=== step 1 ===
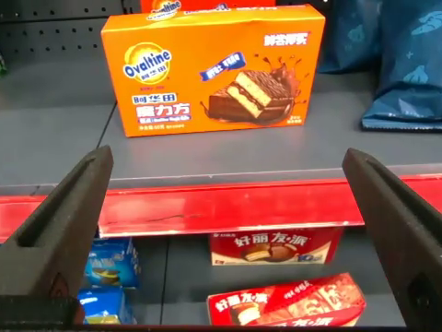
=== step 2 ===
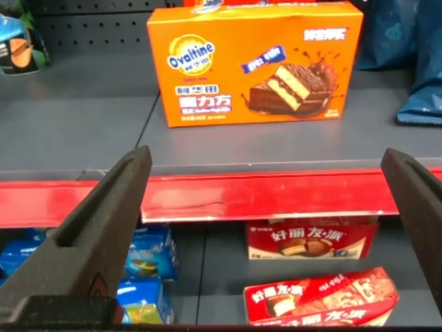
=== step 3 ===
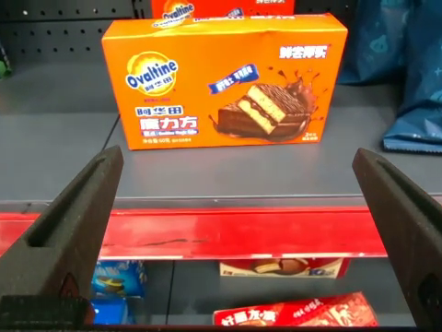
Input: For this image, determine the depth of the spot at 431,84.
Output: 258 mm.
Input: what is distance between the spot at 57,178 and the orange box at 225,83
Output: 162 mm.
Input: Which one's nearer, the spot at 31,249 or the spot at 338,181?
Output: The spot at 31,249.
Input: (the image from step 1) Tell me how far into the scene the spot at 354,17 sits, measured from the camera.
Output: 376 mm.
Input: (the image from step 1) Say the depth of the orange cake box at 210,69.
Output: 258 mm.
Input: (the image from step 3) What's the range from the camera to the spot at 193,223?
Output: 231 mm.
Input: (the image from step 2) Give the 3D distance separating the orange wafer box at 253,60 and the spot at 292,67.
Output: 36 mm.
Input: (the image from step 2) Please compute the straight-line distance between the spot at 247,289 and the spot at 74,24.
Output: 517 mm.
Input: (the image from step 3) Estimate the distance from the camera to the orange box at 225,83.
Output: 238 mm.
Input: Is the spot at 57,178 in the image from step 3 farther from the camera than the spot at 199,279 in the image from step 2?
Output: No.
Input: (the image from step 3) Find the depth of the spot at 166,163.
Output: 263 mm.
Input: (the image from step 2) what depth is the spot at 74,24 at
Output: 504 mm.
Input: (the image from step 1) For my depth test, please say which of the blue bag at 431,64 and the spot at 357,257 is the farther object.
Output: The spot at 357,257.
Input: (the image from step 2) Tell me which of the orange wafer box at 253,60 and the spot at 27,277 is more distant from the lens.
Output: The orange wafer box at 253,60.
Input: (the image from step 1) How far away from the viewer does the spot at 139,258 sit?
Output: 656 mm.
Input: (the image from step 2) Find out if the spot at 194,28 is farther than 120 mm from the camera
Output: Yes.
